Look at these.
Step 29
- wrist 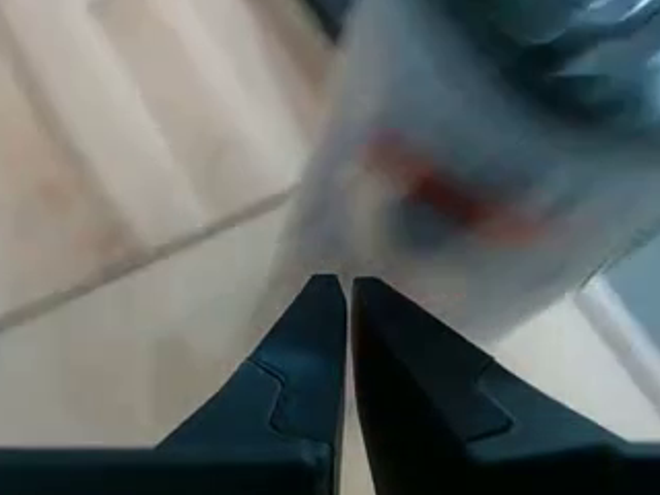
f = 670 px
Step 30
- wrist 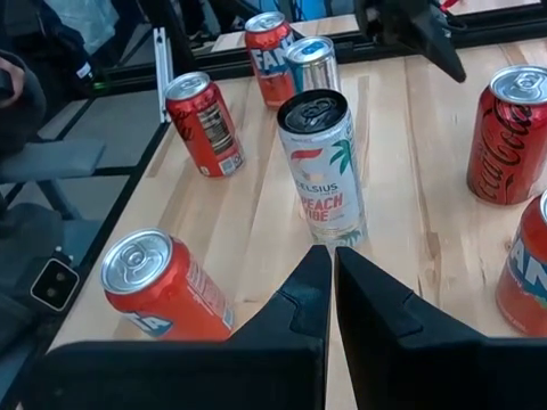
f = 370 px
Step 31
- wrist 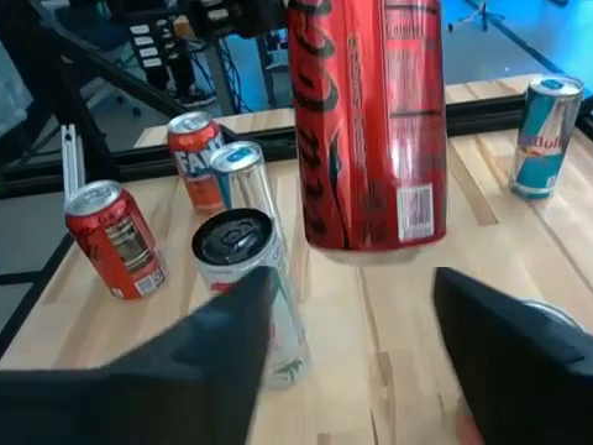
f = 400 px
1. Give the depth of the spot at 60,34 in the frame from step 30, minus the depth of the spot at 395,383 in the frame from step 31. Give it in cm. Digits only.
34.0
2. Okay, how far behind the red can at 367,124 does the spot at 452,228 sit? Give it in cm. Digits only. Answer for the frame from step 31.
30.9
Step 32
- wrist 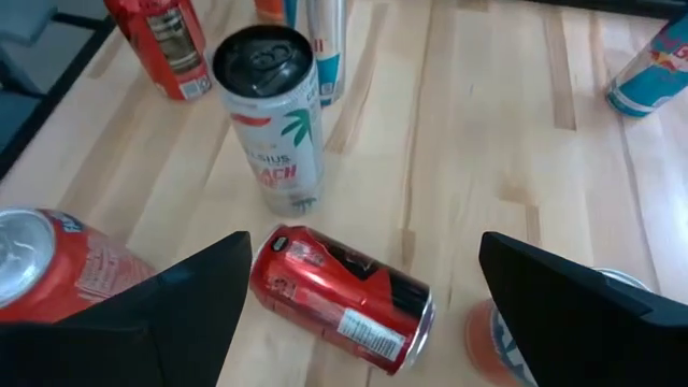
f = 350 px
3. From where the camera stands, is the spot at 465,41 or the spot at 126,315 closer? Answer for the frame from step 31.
spot at 126,315
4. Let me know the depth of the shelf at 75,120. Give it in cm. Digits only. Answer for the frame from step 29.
28.2
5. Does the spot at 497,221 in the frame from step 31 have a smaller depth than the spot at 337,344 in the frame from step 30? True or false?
false
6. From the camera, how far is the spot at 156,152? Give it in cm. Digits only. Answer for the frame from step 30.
58.1
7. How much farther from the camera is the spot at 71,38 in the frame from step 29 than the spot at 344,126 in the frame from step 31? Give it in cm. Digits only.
15.1
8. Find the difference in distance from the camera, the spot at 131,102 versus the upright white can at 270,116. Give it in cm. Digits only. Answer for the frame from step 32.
18.4
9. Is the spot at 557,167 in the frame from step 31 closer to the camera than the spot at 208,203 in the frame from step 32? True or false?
false
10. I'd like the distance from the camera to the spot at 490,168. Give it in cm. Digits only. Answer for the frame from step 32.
33.8
